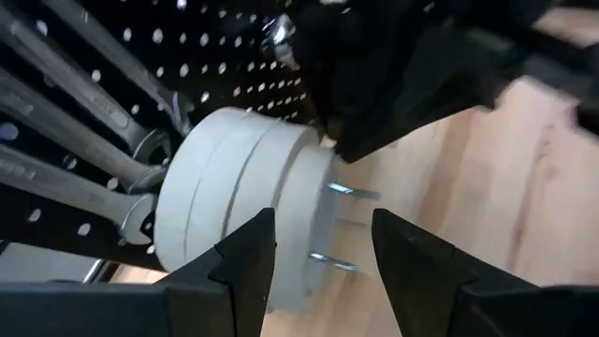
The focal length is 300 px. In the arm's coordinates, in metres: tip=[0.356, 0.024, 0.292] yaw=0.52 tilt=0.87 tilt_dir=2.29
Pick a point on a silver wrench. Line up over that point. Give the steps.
Silver wrench: pixel (124, 207)
Spot straight below the gripper: (367, 301)
Gap right in the picture ≈ -0.110 m
Gap up in the picture ≈ 0.024 m
Picture right, in the arm's axes = (cos(yaw), sin(yaw)) = (cos(0.52), sin(0.52)) = (0.868, 0.497)
Picture up, in the arm's axes = (-sin(yaw), cos(yaw)) = (-0.497, 0.868)
Move = gap right × picture right + gap up × picture up = -0.110 × (0.868, 0.497) + 0.024 × (-0.497, 0.868) = (-0.107, -0.034) m
Target = tip + move = (0.356, 0.024) + (-0.107, -0.034) = (0.249, -0.010) m
Distance to move = √((-0.107)² + (-0.034)²) = 0.112 m
Lined up already (within 0.02 m)? 0.112 ≥ 0.02, so no
